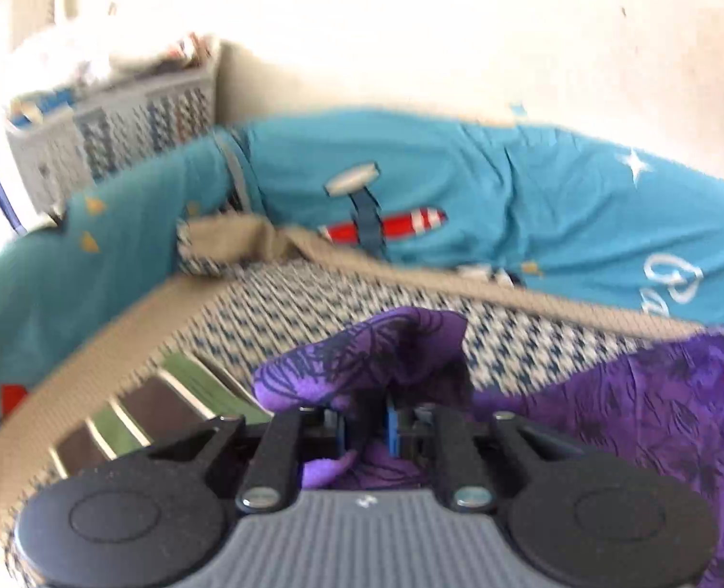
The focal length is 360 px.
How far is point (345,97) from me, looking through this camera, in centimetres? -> Somewhere near 45.6 cm.
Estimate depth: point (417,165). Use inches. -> Close to 14.7 in.
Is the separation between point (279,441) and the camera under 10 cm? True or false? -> True.
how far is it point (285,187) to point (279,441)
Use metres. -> roughly 0.420 m
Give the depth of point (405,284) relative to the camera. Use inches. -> The depth is 15.0 in.
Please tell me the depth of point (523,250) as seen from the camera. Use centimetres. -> Maybe 34.6 cm.
